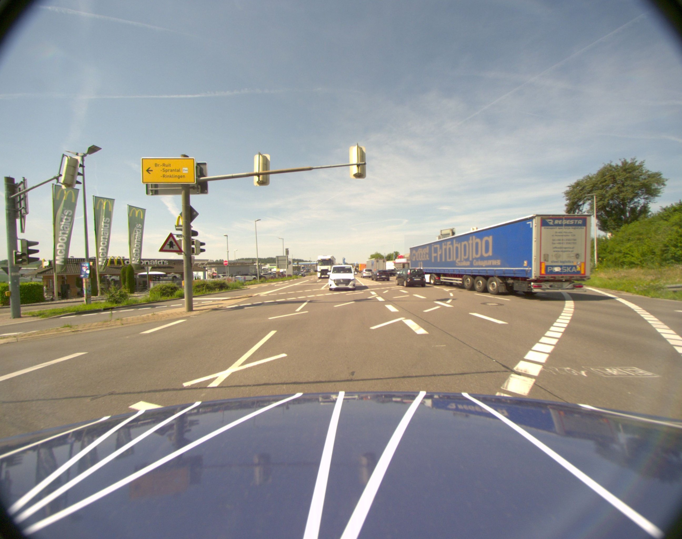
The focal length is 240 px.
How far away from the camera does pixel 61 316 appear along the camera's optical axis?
36.1 feet

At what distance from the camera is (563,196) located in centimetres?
4127

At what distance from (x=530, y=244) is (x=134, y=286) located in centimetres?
2973

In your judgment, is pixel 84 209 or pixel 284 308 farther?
pixel 84 209

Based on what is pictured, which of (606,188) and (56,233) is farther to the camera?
(606,188)

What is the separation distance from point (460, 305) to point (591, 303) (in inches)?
237

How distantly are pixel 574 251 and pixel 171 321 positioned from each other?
633 inches

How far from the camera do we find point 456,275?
749 inches

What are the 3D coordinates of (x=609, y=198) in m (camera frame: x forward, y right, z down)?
(33.78, 37.72, -10.45)

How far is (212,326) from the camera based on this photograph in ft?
25.3

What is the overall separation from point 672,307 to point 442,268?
11.5 meters

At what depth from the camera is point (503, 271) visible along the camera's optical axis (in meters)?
12.8

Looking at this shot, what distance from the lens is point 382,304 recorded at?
1114 centimetres

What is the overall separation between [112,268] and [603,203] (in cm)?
6668

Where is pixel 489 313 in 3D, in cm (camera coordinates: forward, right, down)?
(885, 542, 153)

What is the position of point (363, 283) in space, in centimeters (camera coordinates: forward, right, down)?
(2659, 235, 119)

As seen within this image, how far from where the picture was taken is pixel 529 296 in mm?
13661

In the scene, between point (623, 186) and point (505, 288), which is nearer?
point (505, 288)

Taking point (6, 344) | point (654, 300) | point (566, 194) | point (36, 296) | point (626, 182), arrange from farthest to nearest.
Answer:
1. point (566, 194)
2. point (626, 182)
3. point (36, 296)
4. point (654, 300)
5. point (6, 344)

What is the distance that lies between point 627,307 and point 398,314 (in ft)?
32.5

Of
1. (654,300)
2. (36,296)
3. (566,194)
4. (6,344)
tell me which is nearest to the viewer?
(6,344)

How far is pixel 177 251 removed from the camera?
9.18m

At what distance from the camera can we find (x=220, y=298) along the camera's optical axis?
15860 mm
